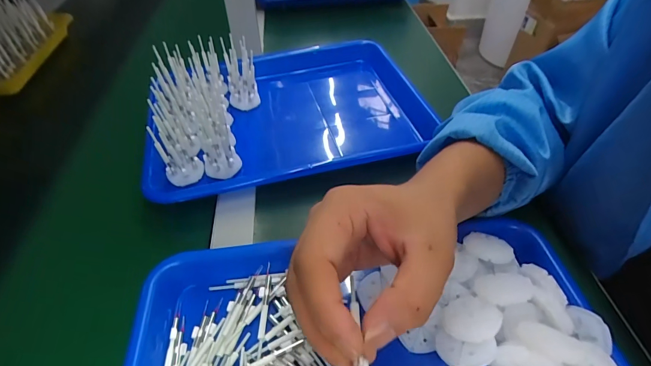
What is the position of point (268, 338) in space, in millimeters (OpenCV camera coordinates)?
(-43, 116, 262)

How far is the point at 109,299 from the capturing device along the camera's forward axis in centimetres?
75.5

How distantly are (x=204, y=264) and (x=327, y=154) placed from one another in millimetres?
191

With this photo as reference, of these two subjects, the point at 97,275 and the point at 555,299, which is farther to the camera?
the point at 97,275

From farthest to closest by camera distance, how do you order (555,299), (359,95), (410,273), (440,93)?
(440,93) → (359,95) → (555,299) → (410,273)

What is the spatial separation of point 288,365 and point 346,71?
16.83 inches

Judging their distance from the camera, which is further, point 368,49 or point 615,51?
point 368,49

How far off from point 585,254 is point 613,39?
18.1cm

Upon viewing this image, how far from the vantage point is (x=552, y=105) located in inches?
12.58

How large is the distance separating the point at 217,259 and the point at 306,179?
132mm

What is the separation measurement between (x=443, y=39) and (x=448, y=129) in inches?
41.87

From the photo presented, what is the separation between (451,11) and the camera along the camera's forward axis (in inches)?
86.75

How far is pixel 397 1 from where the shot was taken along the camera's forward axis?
2.462 feet

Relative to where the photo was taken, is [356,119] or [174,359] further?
[356,119]

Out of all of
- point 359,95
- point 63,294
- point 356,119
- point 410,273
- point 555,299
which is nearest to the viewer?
point 410,273

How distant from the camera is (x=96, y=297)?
741 mm

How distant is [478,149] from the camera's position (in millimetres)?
285

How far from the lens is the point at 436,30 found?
1.189 m

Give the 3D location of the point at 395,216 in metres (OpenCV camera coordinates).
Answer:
(0.040, 0.019, 0.199)

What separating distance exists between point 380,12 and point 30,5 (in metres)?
0.616

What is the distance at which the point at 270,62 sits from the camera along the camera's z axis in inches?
20.28

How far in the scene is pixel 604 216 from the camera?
0.290 m

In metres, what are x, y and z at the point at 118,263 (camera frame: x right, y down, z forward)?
(-0.458, 0.177, 0.776)
